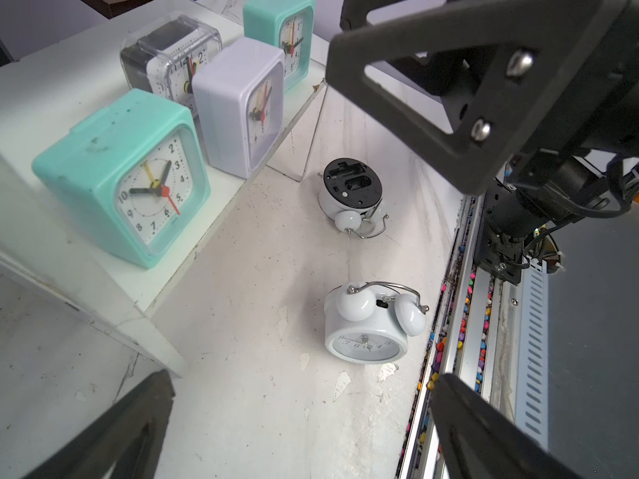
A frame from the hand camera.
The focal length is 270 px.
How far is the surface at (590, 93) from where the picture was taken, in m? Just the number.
0.092
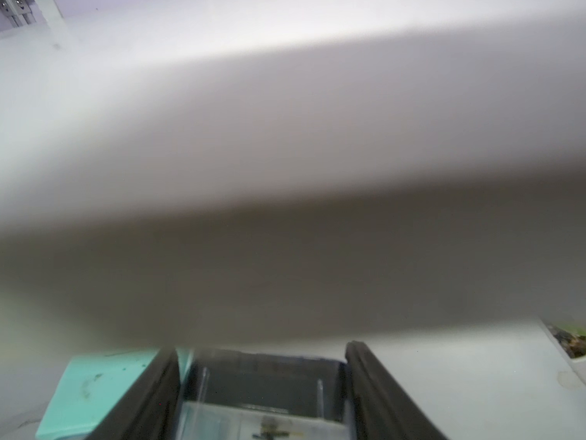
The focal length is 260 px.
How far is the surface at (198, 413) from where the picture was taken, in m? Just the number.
0.078
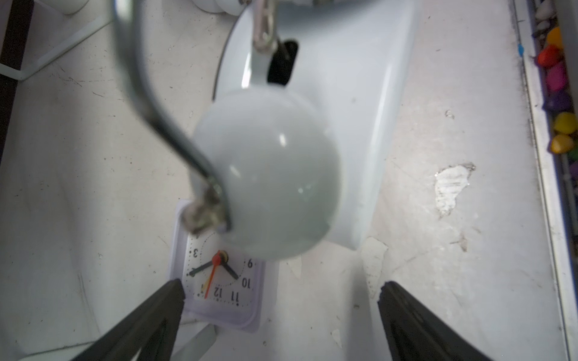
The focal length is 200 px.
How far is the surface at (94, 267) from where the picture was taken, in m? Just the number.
0.175
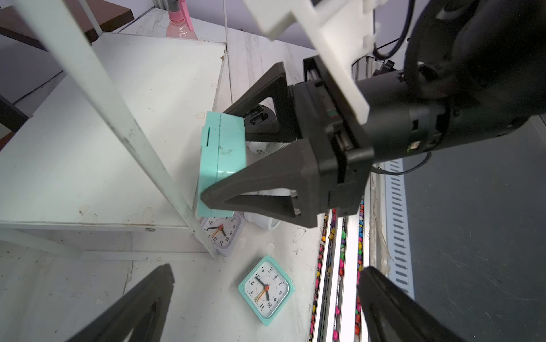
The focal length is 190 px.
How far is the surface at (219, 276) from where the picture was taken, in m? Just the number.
0.296
